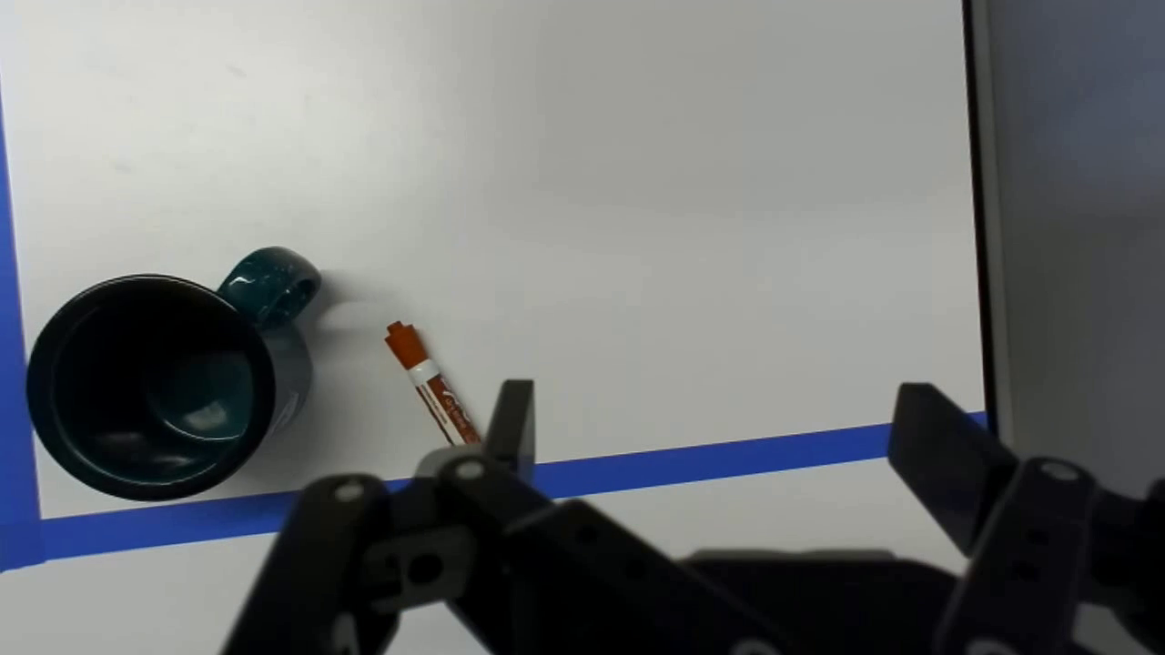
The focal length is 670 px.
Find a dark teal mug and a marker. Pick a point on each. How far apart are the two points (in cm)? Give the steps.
Dark teal mug: pixel (171, 362), depth ~ 37.8 cm
Marker: pixel (402, 339), depth ~ 40.6 cm
Difference in the image plane ~ 12.4 cm
Depth difference = 40.6 - 37.8 = 2.8 cm
Distance = sqrt(difference in the image plane**2 + depth difference**2) = sqrt(12.4**2 + 2.8**2) = 12.7 cm
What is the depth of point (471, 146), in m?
0.413
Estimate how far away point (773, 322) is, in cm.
44.9
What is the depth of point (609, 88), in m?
0.425
